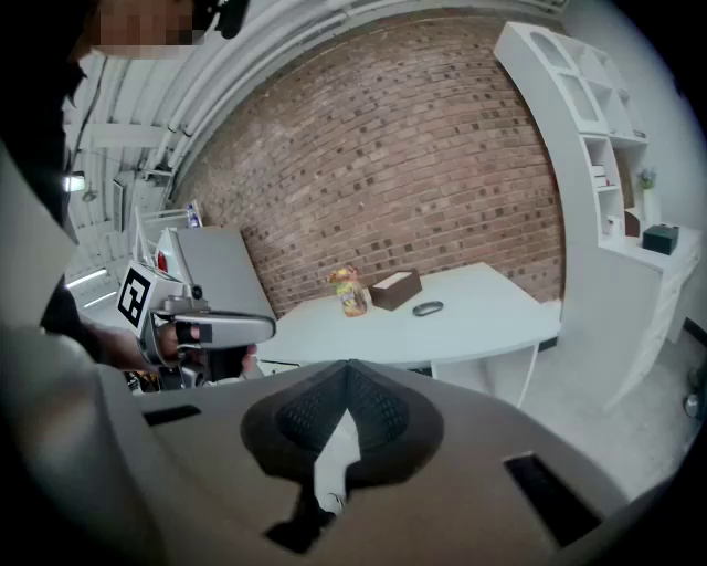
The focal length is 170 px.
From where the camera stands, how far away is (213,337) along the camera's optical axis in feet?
0.42

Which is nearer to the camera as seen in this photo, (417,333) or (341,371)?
(341,371)

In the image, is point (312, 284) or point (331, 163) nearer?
point (331, 163)

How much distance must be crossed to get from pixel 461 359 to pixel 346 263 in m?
0.82

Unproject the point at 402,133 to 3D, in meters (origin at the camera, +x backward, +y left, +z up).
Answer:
(-0.694, -0.266, 0.772)

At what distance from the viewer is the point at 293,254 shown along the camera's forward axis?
1.13m

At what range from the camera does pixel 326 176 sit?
2.924 ft

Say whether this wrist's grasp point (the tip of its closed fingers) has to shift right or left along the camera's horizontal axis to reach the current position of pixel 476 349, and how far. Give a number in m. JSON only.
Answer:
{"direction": "right", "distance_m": 0.290}

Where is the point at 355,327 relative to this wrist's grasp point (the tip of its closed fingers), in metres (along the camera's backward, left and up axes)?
(-0.512, -0.018, -0.130)

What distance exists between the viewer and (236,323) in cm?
14.2

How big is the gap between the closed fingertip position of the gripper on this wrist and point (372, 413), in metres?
0.04

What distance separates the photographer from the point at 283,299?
130.0cm

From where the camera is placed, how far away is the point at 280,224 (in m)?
1.09

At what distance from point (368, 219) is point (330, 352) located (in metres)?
0.71

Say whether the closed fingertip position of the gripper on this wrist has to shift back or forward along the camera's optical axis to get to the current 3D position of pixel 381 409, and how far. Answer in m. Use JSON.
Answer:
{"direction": "back", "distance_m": 0.035}

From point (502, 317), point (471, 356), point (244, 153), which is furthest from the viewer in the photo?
point (244, 153)

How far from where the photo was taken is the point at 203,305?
17.9 centimetres

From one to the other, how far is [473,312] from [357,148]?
960 mm

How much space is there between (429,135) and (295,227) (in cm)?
96.1

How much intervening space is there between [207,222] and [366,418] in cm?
206.2

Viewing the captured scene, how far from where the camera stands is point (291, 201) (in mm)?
1009

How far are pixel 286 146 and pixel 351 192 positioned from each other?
22.77 inches

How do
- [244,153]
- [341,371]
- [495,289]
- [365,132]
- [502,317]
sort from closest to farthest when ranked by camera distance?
1. [341,371]
2. [502,317]
3. [495,289]
4. [365,132]
5. [244,153]

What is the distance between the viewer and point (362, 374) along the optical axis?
86mm

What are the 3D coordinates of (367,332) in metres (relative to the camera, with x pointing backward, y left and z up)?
(-0.561, -0.052, -0.182)

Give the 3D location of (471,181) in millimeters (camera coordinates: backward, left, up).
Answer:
(-677, -608, 501)
